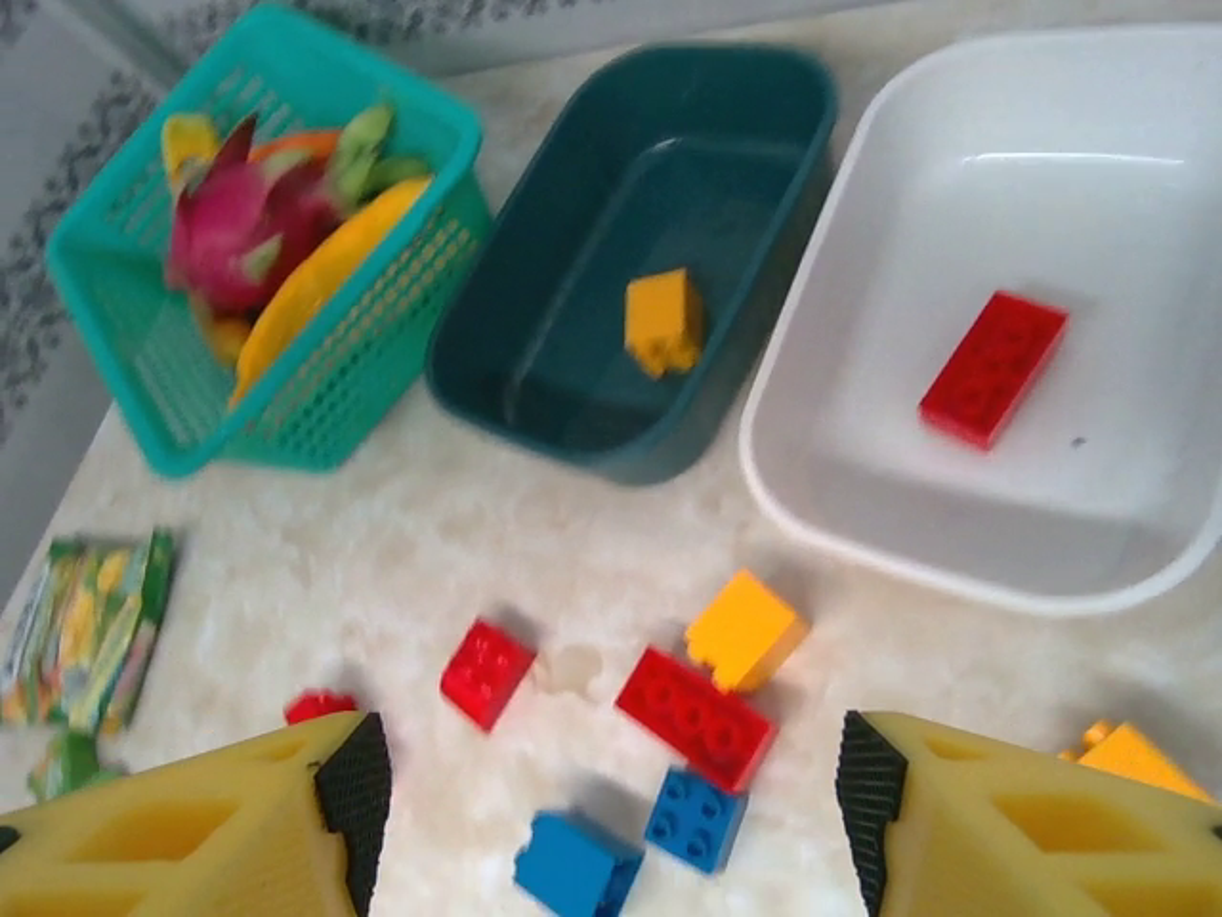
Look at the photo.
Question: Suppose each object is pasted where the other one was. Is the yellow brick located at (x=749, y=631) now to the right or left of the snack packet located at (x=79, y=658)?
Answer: left

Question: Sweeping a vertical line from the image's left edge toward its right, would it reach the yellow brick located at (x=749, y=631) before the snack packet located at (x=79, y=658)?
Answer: no

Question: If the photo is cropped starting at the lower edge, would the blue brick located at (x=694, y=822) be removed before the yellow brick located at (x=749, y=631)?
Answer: yes

